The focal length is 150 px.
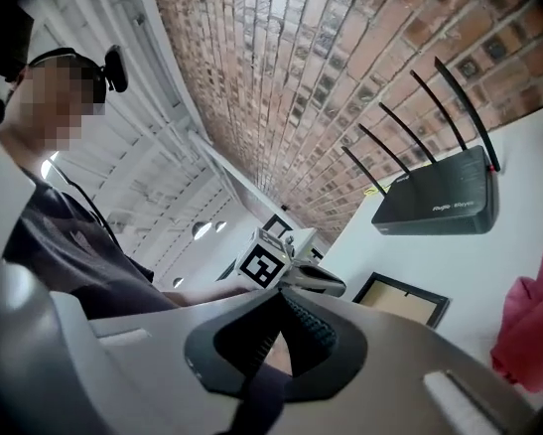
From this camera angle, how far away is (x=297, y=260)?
0.980ft

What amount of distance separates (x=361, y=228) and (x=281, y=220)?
1.424 meters

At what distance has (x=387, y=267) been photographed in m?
0.236

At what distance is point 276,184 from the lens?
1.503 m

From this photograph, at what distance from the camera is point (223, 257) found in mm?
4087

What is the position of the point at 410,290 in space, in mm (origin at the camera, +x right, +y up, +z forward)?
(201, -109, 155)

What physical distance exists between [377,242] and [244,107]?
0.971m

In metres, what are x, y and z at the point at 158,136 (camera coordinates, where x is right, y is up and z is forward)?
(-1.332, 0.927, 1.400)

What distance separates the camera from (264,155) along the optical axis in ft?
3.813

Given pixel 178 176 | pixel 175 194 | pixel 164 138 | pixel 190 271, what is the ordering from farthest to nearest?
1. pixel 190 271
2. pixel 175 194
3. pixel 178 176
4. pixel 164 138

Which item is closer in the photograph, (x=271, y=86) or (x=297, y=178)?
(x=271, y=86)

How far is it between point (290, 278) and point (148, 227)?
12.739 ft

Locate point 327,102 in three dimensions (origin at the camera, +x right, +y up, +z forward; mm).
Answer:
(191, 408, 430)

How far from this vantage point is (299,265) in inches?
10.97

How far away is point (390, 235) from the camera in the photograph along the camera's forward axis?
28.5cm

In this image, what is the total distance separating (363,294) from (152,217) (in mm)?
3785

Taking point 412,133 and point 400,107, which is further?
point 400,107

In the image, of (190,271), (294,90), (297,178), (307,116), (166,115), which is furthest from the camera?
(190,271)

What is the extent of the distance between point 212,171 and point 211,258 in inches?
92.79

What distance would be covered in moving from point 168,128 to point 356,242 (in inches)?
82.30

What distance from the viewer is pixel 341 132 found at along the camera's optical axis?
49.0cm

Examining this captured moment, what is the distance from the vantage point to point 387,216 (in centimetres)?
27.6
